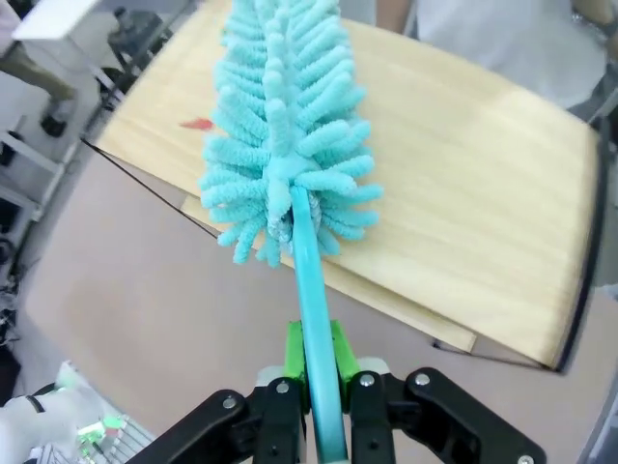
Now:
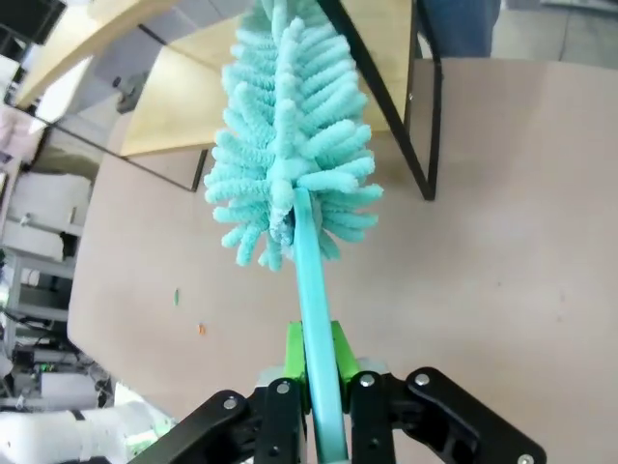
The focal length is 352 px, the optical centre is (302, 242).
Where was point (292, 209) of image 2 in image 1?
moved
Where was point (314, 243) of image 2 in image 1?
moved
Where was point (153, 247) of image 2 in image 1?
[157, 268]
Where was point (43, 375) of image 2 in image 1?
out of view
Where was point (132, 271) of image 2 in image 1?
[124, 279]
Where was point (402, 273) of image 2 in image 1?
hidden
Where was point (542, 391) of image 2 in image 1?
out of view
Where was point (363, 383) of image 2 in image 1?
on the gripper
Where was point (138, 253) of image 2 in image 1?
[135, 264]
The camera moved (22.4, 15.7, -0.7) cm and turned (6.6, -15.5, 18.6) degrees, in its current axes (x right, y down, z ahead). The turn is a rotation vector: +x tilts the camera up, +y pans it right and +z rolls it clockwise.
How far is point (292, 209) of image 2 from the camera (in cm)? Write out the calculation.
Same point in image 1: it moved, so can't triangulate
Estimated depth ≈ 14.2 cm
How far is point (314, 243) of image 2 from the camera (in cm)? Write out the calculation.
Same point in image 1: it moved, so can't triangulate
Estimated depth ≈ 13.3 cm
